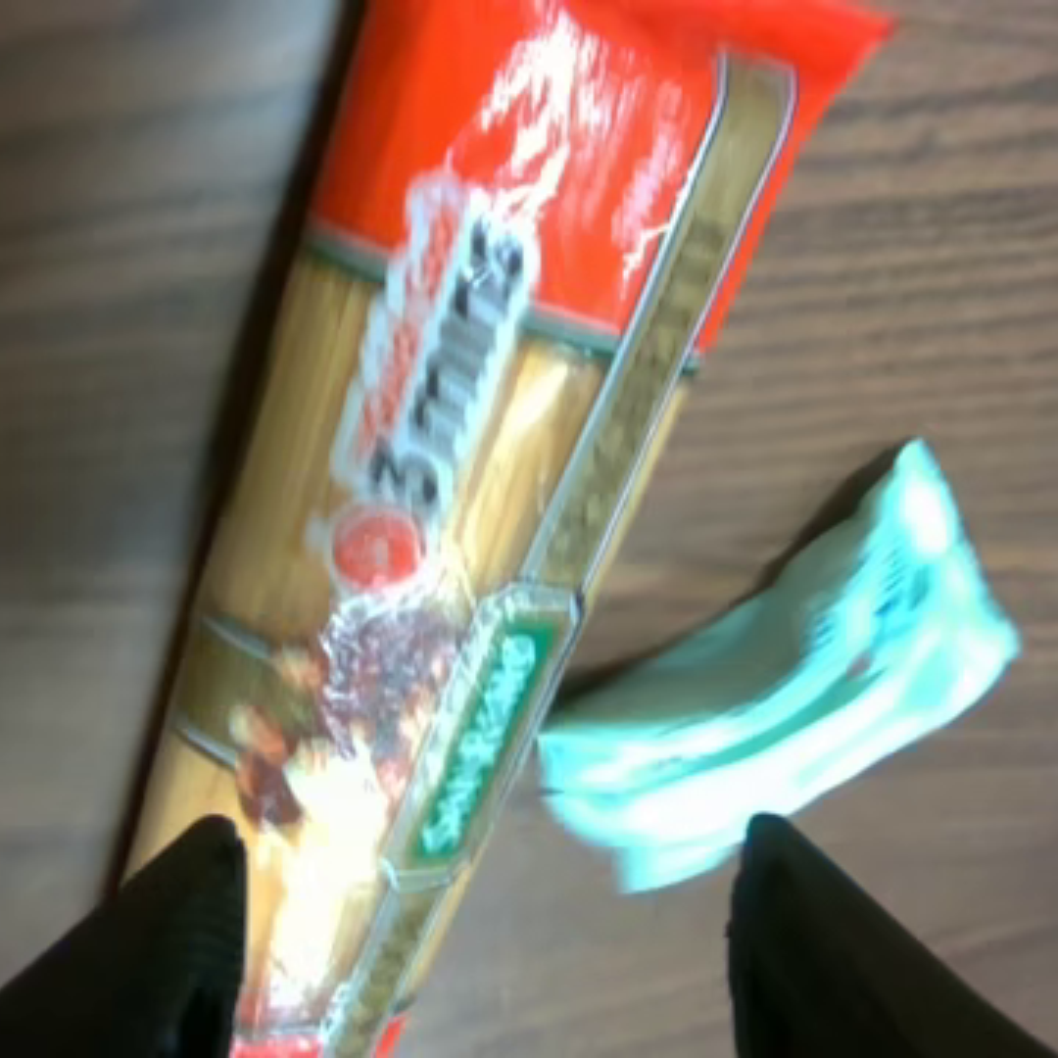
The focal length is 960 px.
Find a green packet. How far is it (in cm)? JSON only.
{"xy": [871, 645], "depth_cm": 23.6}
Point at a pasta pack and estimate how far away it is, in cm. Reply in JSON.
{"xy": [571, 133], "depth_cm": 14.8}
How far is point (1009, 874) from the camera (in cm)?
34.3
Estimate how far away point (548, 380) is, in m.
0.168
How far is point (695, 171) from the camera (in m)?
0.156
